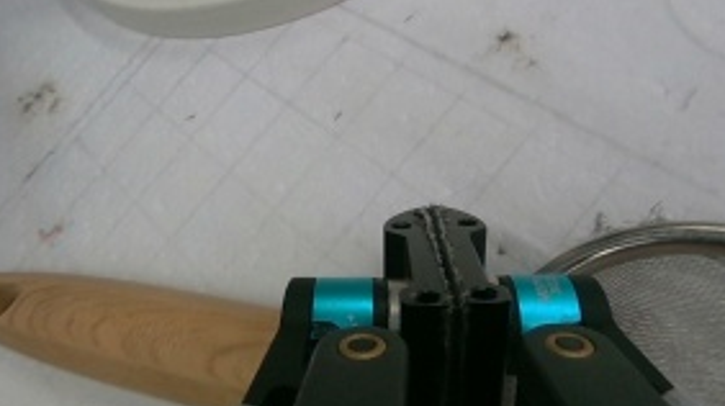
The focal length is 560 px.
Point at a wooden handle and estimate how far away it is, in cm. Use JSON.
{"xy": [173, 345], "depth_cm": 11.5}
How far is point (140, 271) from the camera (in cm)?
14.6
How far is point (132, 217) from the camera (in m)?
0.154
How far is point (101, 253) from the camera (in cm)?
15.3
